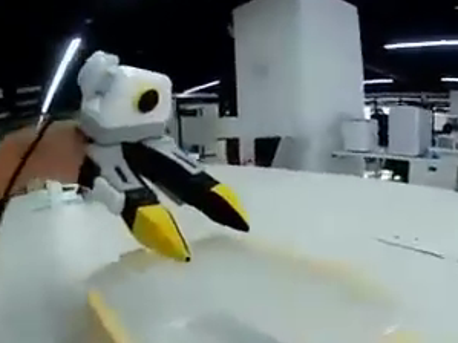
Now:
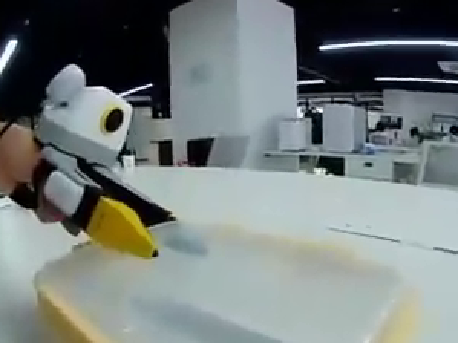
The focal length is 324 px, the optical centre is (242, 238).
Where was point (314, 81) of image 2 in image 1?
[382, 81]
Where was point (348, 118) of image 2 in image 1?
[413, 120]
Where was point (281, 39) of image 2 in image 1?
[345, 37]
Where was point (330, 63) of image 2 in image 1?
[396, 62]
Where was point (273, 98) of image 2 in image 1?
[338, 98]
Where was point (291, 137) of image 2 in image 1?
[357, 138]
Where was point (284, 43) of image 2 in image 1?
[348, 42]
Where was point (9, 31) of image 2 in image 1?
[71, 30]
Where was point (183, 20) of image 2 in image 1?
[246, 19]
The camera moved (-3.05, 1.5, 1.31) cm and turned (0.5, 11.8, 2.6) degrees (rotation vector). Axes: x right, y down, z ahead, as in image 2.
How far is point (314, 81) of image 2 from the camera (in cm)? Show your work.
Match in image 1: (382, 81)
Lens distortion: too large to triangulate
Depth by eye ~ 518.5 cm
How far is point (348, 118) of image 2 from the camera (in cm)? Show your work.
Match in image 1: (413, 120)
Lens distortion: too large to triangulate
Depth by eye ~ 233.1 cm
